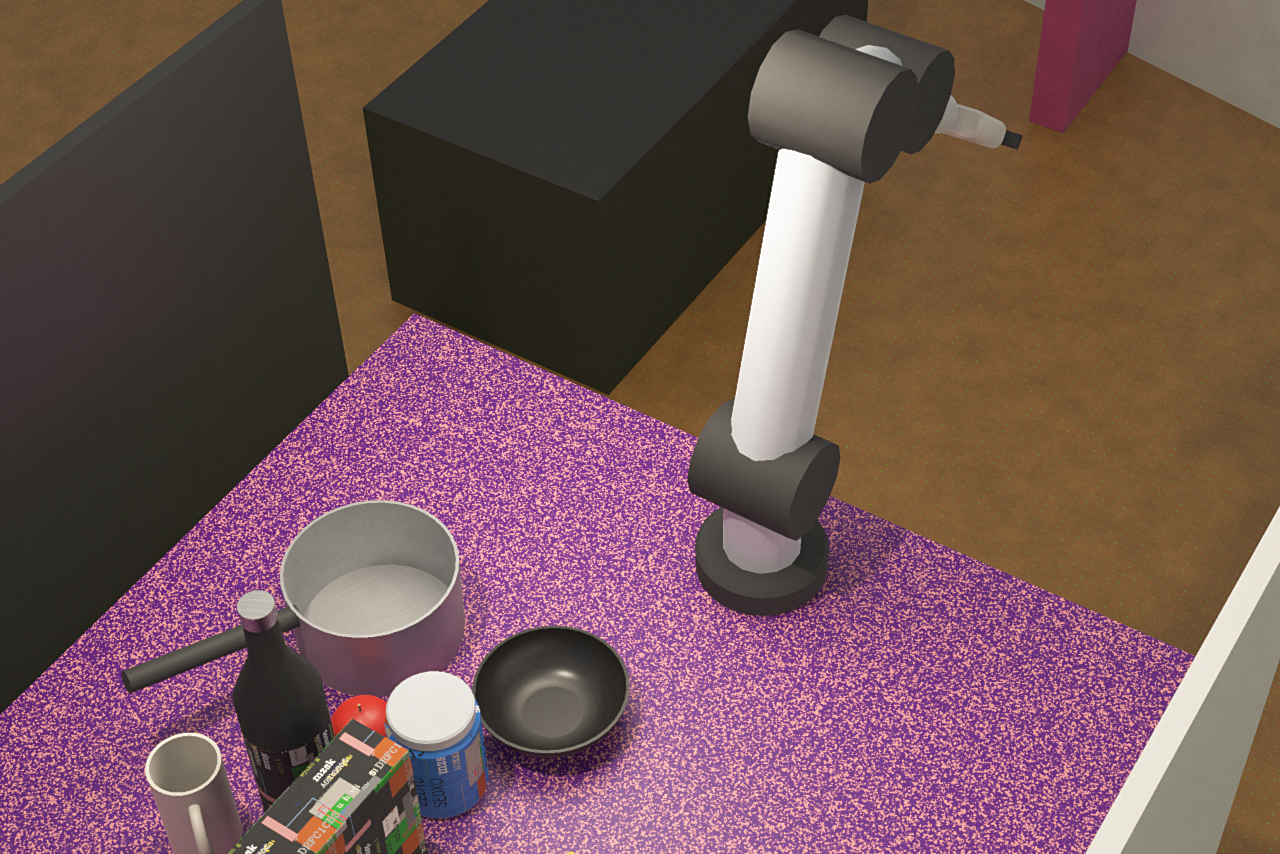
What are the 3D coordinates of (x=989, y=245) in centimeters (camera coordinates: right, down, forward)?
(62.1, -32.3, 362.2)

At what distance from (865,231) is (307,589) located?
1.873 meters

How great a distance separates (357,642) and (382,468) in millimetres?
313

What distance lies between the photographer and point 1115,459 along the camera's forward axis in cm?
325.6

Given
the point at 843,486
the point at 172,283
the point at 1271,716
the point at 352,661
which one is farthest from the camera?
the point at 843,486

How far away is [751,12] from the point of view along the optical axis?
340.5 centimetres

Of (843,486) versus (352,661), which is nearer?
(352,661)

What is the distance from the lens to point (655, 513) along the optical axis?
6.890 feet

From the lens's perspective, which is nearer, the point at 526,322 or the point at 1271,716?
the point at 1271,716

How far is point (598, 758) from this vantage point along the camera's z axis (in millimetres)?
1891

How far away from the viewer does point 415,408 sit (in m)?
2.215

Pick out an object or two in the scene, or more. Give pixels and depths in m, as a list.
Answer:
- jar (440, 741): 1.767 m
- pot (355, 594): 2.030 m

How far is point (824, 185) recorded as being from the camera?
173.9 centimetres

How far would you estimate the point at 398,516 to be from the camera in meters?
2.003

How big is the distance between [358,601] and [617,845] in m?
0.384

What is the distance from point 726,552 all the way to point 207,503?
67.5 centimetres

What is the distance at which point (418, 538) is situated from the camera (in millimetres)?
2015

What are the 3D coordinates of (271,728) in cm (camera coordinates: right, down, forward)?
(-30.7, 25.1, 169.9)
